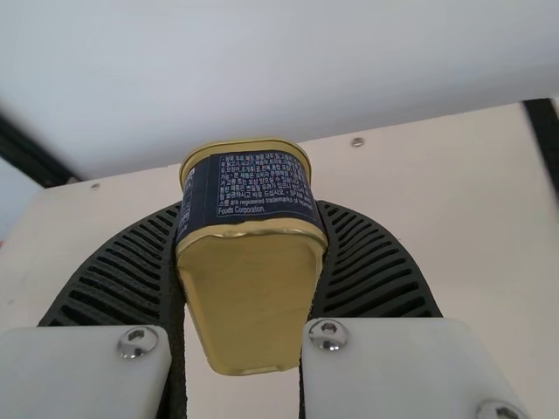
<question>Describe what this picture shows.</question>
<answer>A robot gripper with black ribbed fingers is holding a gold and dark blue metal can above a pale surface.</answer>
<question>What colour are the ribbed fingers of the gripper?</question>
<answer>Black</answer>
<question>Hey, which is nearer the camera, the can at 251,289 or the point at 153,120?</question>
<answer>The can at 251,289.</answer>
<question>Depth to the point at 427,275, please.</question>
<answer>Approximately 27.9cm.</answer>
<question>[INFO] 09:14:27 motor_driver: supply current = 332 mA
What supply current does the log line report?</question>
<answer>332 mA</answer>
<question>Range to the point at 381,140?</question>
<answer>Approximately 38.5cm.</answer>
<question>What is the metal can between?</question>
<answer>The can is between the two ribbed gripper fingers.</answer>
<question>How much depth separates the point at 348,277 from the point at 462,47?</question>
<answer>Approximately 27.7cm.</answer>
